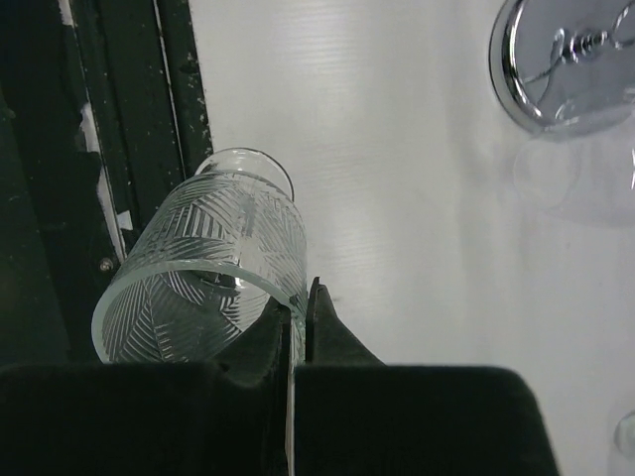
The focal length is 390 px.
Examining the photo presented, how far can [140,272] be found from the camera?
4.31 inches

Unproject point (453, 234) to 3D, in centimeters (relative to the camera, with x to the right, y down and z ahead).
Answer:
(12.4, -0.5, 36.2)

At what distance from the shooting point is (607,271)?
385mm

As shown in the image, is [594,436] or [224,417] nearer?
[224,417]

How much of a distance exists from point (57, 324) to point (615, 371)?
0.548 m

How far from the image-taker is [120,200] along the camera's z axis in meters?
0.326

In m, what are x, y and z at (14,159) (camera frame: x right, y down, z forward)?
(-0.246, -0.065, 0.309)

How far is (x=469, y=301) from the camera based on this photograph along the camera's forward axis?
14.76 inches

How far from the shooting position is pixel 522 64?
1.059 ft

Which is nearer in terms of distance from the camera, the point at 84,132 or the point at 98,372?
the point at 98,372

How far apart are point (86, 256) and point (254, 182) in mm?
245

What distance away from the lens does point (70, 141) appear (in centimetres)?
31.1

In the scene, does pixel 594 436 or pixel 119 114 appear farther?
pixel 594 436

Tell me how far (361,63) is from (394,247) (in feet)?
0.532

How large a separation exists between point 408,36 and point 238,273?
0.987 ft

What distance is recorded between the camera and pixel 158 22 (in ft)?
1.006

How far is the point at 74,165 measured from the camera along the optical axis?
31.5 cm
